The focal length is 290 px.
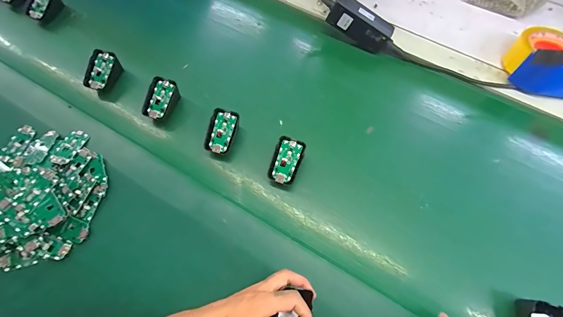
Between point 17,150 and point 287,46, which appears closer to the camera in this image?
point 17,150

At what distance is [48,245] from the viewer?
15.99 inches

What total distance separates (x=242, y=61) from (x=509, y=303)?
59.8cm

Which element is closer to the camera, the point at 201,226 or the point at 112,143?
the point at 201,226

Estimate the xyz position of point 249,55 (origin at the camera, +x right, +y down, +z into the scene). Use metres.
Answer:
(-0.067, -0.216, 0.602)

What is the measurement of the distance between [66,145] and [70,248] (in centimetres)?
16.1

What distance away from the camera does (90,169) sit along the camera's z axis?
43.9cm

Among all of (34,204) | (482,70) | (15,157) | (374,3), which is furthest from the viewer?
(374,3)

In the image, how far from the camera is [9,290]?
1.277ft

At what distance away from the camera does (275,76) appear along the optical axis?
0.605 metres

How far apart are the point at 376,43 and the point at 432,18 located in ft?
0.556

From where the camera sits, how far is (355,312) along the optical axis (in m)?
0.384

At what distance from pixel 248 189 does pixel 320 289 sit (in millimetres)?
176

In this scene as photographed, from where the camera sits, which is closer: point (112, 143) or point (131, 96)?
point (112, 143)

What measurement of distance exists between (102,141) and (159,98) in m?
0.118

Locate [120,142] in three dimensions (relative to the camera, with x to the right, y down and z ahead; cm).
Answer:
(-26.5, -2.6, 47.1)

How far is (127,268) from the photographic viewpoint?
1.310 ft

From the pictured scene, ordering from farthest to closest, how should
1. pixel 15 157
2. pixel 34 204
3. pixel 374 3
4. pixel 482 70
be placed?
pixel 374 3 > pixel 482 70 > pixel 15 157 > pixel 34 204

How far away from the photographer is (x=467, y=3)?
0.596 metres

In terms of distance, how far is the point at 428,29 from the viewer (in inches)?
22.97

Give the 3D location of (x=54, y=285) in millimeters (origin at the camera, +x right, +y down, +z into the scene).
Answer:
(-310, 173, 392)

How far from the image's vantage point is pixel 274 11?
0.592 m

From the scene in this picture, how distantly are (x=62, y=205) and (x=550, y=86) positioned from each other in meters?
0.783
